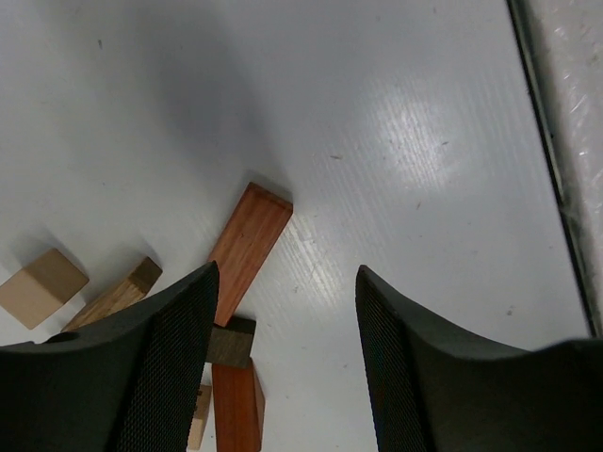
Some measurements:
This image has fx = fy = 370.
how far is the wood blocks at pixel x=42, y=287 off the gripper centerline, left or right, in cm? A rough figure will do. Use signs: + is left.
14
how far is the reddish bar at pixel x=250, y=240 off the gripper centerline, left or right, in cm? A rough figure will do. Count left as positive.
2
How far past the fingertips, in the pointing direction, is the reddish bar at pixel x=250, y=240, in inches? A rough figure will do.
2
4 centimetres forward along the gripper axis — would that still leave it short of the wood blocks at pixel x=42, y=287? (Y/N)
N
